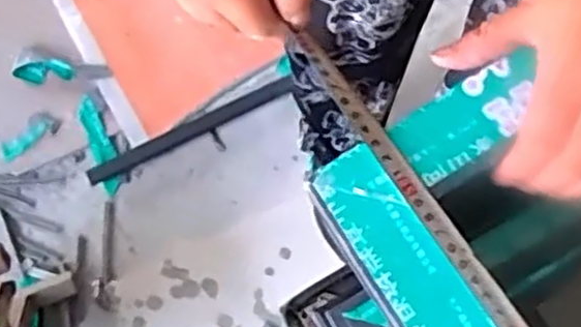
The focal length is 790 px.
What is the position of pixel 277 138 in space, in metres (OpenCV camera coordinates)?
(-0.020, -0.040, 1.284)

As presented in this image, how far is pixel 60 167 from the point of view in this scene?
1314mm

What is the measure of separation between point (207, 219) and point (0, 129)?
380mm

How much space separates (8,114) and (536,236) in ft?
3.53

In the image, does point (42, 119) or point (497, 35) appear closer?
point (497, 35)

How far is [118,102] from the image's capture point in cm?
133.0

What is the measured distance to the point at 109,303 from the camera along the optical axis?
1240 mm

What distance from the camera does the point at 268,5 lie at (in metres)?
0.43

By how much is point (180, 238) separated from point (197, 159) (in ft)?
0.43

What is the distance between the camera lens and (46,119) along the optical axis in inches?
52.60

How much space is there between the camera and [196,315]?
4.019ft

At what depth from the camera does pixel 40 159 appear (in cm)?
131.8

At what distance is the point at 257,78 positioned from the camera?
1325mm

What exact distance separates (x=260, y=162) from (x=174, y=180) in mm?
143

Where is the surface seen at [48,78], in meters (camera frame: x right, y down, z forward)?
(-0.398, -0.139, 1.335)

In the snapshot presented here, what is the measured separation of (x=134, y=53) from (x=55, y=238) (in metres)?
0.33

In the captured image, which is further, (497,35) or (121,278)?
(121,278)

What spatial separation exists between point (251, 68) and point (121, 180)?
0.926ft

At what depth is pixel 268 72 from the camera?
4.359 feet

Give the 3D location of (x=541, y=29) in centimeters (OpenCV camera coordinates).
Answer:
(13.3, -7.1, 41.3)
